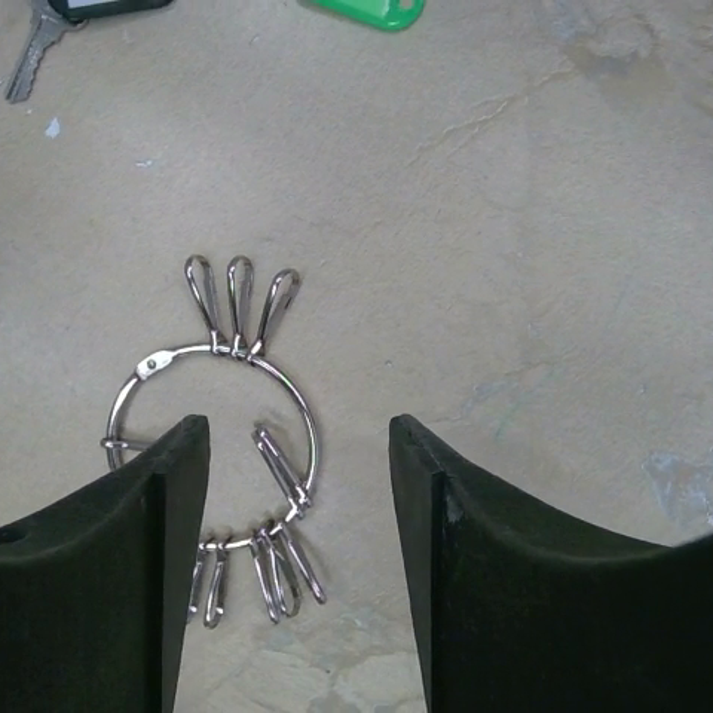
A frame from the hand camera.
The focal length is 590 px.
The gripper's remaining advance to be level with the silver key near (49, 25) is 15 centimetres.
